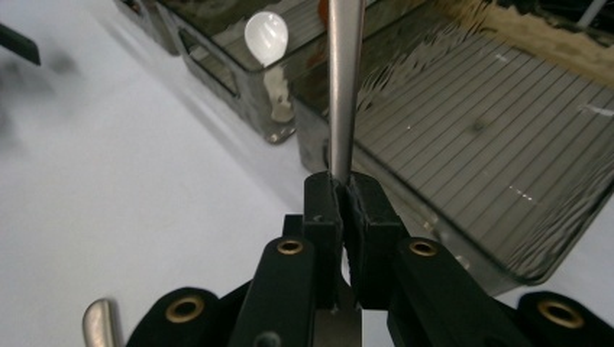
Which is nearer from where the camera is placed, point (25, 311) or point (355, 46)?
point (355, 46)

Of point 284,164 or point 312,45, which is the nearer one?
point 312,45

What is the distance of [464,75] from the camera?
0.941ft

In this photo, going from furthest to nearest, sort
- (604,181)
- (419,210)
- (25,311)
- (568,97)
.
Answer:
(568,97) > (25,311) > (604,181) > (419,210)

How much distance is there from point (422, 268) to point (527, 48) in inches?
13.13

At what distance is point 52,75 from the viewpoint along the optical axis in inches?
13.39

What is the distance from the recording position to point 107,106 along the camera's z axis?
30.4cm

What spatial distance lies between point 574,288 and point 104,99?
1.323ft

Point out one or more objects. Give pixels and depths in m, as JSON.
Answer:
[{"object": "steel shaft", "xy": [343, 87], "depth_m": 0.082}]

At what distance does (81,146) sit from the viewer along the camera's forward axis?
278mm

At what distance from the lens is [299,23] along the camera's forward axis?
351mm

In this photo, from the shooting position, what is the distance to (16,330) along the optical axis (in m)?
0.197

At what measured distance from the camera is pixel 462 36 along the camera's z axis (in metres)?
0.306

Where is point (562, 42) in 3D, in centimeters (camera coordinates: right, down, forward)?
(22.8, -11.7, 27.9)

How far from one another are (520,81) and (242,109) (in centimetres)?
24.6

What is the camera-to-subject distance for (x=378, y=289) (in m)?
0.075

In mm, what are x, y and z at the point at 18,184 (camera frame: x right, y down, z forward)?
(-242, 9, 262)

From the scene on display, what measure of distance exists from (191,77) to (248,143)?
0.113m
